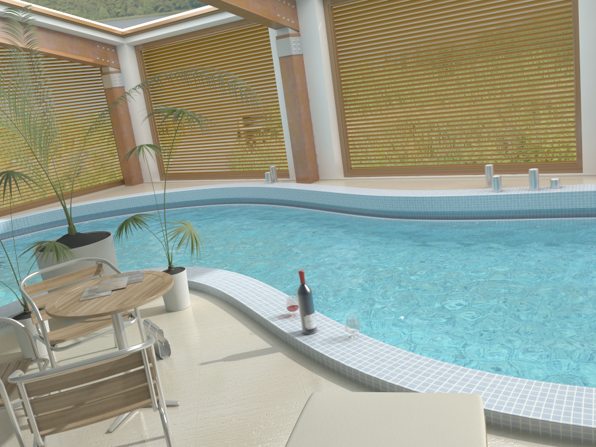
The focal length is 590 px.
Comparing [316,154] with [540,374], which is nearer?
[540,374]

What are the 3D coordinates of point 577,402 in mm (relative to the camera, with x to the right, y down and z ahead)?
(1319, 844, 2749)

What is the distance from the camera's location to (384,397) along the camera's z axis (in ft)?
7.79

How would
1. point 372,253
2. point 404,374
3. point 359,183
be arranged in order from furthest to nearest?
point 359,183 → point 372,253 → point 404,374

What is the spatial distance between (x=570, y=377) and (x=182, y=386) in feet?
7.84

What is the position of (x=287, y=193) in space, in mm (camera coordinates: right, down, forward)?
(-180, -504, 9727)

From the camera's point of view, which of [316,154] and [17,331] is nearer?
[17,331]

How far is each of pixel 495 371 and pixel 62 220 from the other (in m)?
9.31

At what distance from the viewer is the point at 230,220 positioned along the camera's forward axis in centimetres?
942

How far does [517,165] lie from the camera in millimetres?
8540

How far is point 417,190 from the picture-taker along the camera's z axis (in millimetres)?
8025

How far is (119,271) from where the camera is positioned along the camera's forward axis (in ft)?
13.1

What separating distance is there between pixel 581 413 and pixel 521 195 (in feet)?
15.5

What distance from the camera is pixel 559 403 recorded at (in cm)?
277

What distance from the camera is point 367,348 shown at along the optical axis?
3594mm

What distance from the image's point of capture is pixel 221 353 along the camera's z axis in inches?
158

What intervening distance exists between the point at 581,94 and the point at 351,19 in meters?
3.97

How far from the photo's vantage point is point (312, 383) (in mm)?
3441

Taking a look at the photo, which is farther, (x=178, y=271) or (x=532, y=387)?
(x=178, y=271)

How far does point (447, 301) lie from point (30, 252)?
22.6 feet

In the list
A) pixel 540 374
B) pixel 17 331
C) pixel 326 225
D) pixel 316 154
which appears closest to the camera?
pixel 540 374

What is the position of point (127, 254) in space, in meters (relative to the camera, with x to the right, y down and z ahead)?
(-2.38, 0.43, 8.20)

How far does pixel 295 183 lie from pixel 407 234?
319 centimetres
